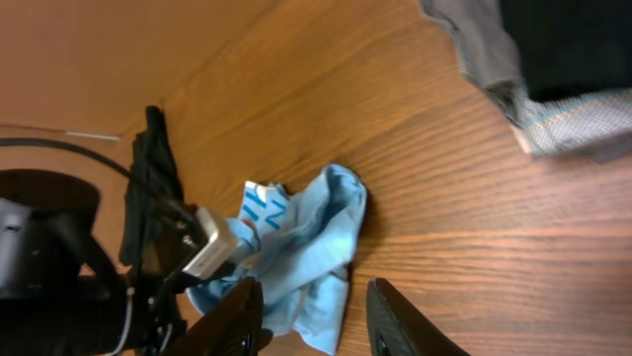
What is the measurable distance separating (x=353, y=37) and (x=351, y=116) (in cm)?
9.7

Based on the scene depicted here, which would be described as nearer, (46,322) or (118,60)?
(46,322)

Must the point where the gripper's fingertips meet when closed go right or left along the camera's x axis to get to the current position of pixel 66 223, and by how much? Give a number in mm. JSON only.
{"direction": "left", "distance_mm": 145}

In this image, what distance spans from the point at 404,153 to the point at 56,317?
0.309 meters

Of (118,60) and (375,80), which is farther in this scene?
(118,60)

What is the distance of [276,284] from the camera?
346 mm

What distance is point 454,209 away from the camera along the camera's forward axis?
11.47 inches

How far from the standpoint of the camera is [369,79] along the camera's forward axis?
36.5cm

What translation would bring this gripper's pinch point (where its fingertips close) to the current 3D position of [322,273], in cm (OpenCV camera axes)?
(1.0, 6.6, 23.8)

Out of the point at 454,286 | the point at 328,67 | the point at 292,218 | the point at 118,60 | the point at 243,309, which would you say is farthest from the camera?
the point at 118,60

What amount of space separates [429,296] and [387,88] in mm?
216

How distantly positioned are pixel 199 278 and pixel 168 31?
1.458 feet

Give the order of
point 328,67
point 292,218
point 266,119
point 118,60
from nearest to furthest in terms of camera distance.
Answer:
point 292,218, point 328,67, point 266,119, point 118,60

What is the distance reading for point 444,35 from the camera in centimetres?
30.9

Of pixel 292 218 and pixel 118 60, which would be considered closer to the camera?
pixel 292 218

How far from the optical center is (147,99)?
0.755 metres

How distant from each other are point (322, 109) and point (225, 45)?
0.289m

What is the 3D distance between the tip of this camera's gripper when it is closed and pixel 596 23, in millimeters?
173

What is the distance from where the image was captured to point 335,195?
353 mm

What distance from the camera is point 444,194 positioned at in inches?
11.73

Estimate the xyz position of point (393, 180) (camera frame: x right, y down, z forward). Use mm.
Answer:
(84, 4, 335)

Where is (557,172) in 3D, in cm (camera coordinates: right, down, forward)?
(18.6, -0.3, 24.2)

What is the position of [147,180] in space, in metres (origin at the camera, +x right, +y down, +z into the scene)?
(-0.377, 0.009, 0.727)

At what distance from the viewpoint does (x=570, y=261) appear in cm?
23.3

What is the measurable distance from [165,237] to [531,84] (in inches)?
10.59

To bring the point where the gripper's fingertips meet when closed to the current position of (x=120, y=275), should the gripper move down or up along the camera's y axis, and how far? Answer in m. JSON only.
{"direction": "down", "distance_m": 0.041}

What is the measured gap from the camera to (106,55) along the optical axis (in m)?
0.571
